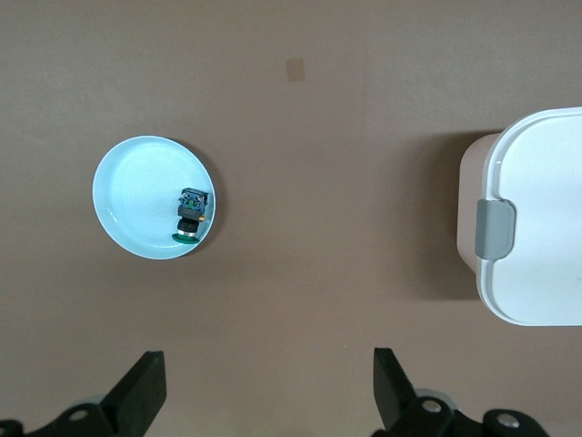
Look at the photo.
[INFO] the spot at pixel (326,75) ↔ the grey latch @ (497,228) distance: 29cm
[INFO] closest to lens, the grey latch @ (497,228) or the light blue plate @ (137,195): the grey latch
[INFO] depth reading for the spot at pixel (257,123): 50cm
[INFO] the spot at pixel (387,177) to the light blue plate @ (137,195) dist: 38cm
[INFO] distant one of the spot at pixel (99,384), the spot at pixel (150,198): the spot at pixel (99,384)
